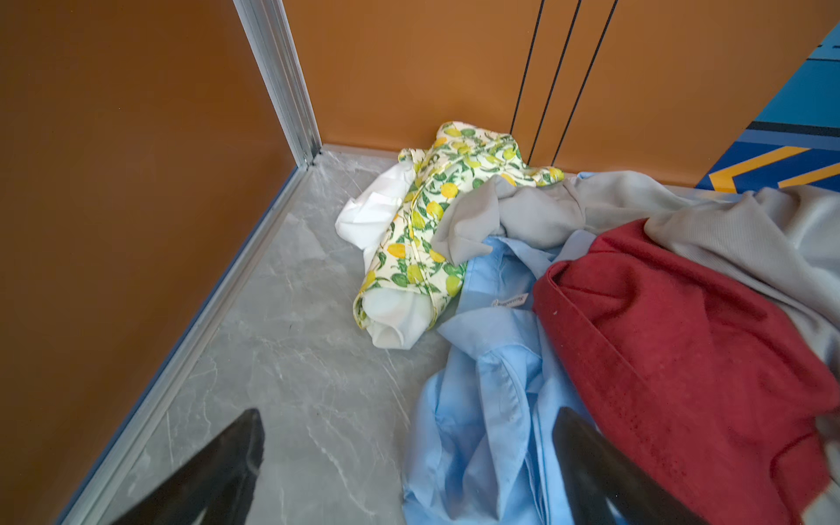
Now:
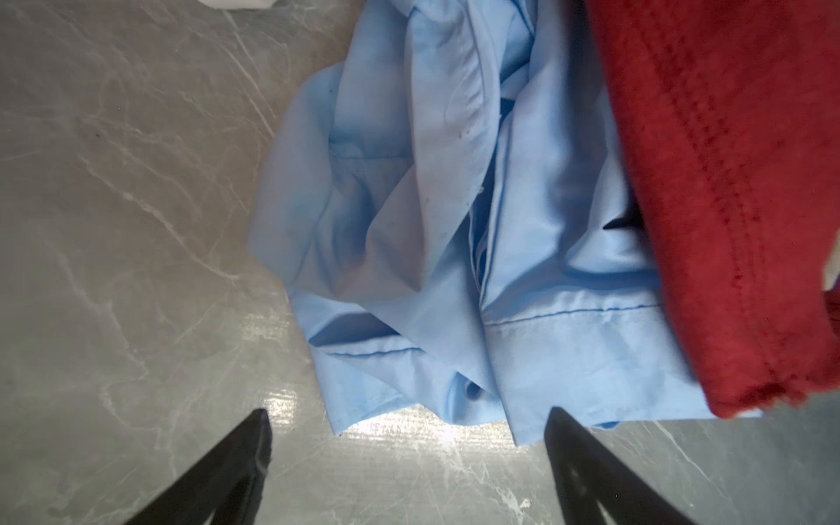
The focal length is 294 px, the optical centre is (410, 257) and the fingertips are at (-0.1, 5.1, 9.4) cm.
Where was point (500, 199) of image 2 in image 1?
[542, 457]
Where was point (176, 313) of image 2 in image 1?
out of view
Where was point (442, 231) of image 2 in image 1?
[506, 478]
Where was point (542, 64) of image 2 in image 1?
[548, 376]
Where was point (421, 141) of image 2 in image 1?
[488, 422]
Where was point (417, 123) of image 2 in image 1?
[486, 412]
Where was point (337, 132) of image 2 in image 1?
[440, 410]
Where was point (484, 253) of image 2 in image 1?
[542, 499]
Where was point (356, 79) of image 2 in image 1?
[450, 382]
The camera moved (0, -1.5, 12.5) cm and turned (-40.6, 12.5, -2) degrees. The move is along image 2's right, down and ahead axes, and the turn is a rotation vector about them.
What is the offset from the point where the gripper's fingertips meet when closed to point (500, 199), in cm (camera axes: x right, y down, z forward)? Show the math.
Match in image 1: (542, 457)
Lens distortion: small
Without the rotation = (542, 457) rotated by (40.6, -12.5, 2) degrees = (452, 222)
Disparity in x = 452 − 500 = -48 px
Pixels from centre = 452 − 410 = 42 px
Depth = (focal length × move right − pixels from centre × move ahead) / disparity = (294 × 0 − 42 × 12.5) / (-48) = (0 − 525) / (-48) = -525 / (-48) = 10.9 cm
Right of the camera ≈ 3.3 cm
Down from the camera ≈ -2.0 cm
From the fingertips = (right, down, depth) − fingertips = (3.3, -2.0, 10.9) − (-0.1, 5.1, 9.4) = (3.4, -7.1, 1.5) cm
Between the fingers? no
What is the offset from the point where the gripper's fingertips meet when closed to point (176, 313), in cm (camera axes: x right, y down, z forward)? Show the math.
Match in image 1: out of view, so can't triangulate
Depth ≈ 14.6 cm
Right of the camera ≈ -11.6 cm
Down from the camera ≈ 2.6 cm
From the fingertips = (right, down, depth) − fingertips = (-11.6, 2.6, 14.6) − (-0.1, 5.1, 9.4) = (-11.5, -2.5, 5.2) cm
Between the fingers? no
